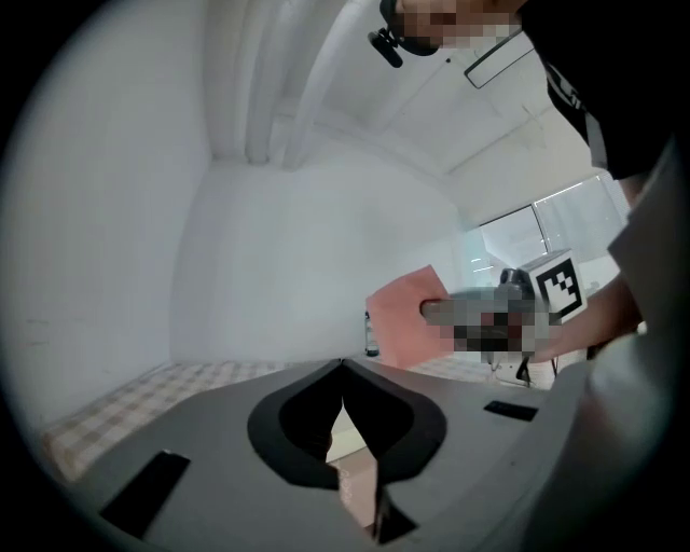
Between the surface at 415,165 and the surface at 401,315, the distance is 2.59 meters.
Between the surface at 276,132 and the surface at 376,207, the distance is 0.90 meters.
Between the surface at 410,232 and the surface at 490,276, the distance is 1.86 meters.
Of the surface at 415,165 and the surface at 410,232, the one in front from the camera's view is the surface at 410,232.
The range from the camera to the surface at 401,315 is 0.22 meters.
